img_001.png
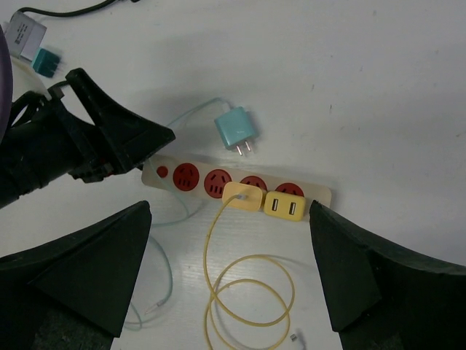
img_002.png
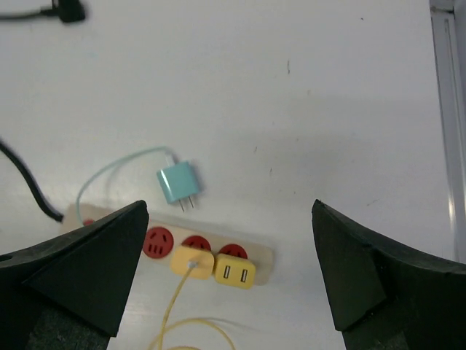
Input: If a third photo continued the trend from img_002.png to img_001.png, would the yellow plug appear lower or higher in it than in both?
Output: higher
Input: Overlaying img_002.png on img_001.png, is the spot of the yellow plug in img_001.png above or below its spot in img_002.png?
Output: above
